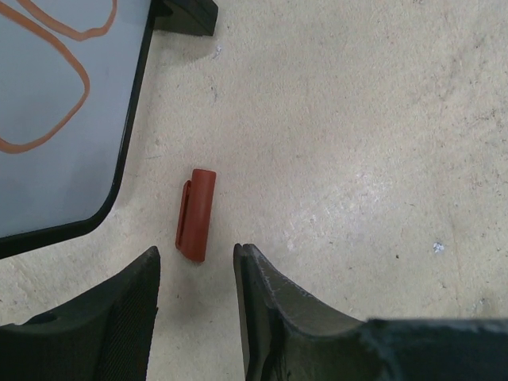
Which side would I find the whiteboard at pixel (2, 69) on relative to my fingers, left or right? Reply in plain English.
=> To center on the whiteboard at pixel (2, 69), the arm must translate left.
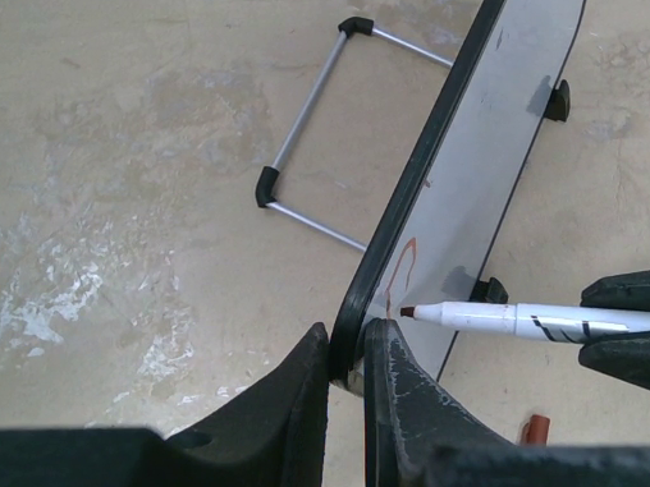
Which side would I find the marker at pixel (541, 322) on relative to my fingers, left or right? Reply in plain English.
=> To center on the marker at pixel (541, 322), the arm must translate right.
